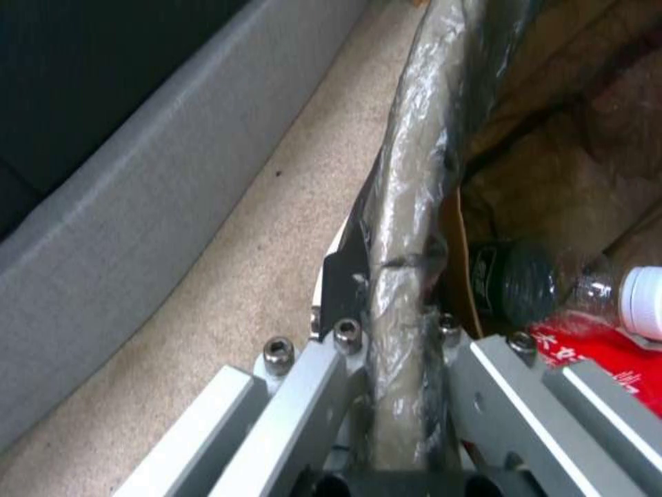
range offset the spot at column 301, row 193 behind the spot at column 217, row 335: 82 mm.
Euclidean distance the spot at column 301, row 193 to the spot at column 143, row 237: 226 mm.
the spot at column 161, row 394 z distance from camera: 430 mm.
depth order the spot at column 152, row 101 vs the spot at column 192, row 319 - farther: The spot at column 192, row 319.
